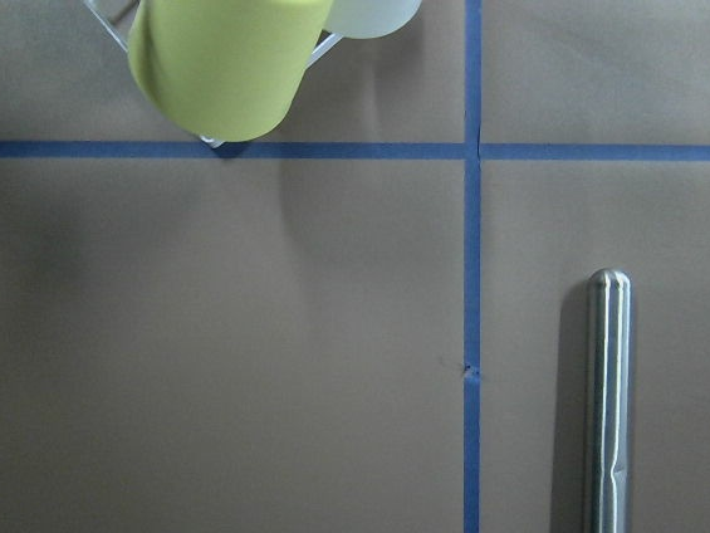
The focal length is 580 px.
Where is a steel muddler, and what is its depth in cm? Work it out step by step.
Position in the image: (605, 426)
Edges: (584, 436), (629, 436)
Apparent size = 629 − 584 = 45 px
Real size ≈ 2.8 cm
Depth = focal length × real size ÷ apparent size = 580 × 2.8 ÷ 45 = 36.1 cm
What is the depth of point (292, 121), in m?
0.348
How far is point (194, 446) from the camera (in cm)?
35.3
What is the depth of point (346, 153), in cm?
35.0
